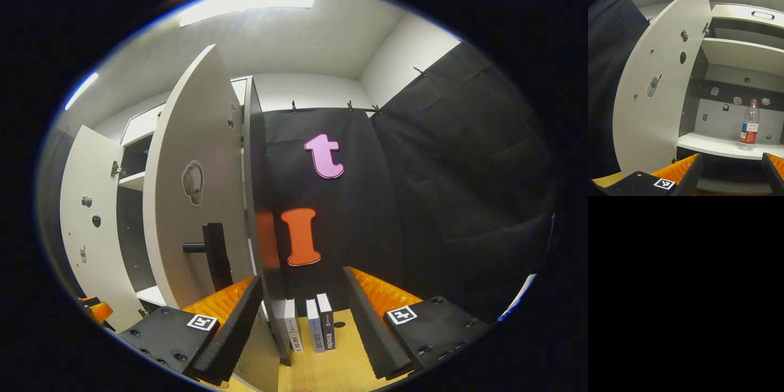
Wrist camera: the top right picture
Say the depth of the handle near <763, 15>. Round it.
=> 35 centimeters
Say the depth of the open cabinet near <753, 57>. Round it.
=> 44 centimeters
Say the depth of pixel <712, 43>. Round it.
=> 44 centimeters
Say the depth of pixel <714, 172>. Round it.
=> 49 centimeters
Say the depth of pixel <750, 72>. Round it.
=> 59 centimeters
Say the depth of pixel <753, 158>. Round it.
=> 32 centimeters
